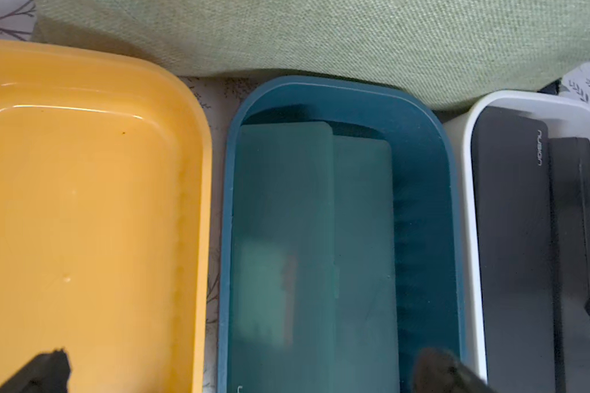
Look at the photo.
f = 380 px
### How should the gripper move sideways to get away from the yellow tub located at (33, 234): to the left or to the right?
right

### Would the fingertips overshoot the yellow tub located at (33, 234) if the gripper advanced 30 cm? (Y/N)
Y

